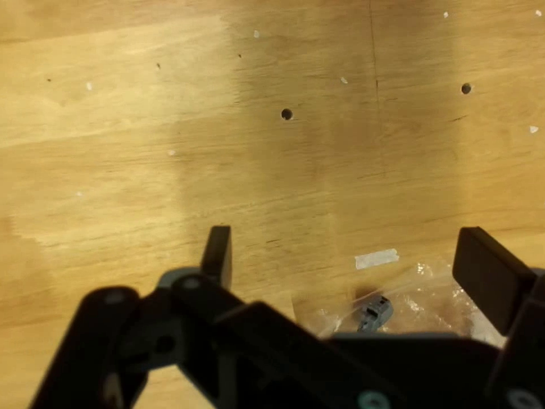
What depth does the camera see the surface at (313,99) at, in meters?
0.360 meters
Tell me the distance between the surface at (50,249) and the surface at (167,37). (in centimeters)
20.7 centimeters
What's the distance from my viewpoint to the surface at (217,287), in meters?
0.113 meters
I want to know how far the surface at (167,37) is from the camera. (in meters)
0.344 meters
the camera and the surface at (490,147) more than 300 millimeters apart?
Yes
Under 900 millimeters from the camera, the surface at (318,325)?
Yes
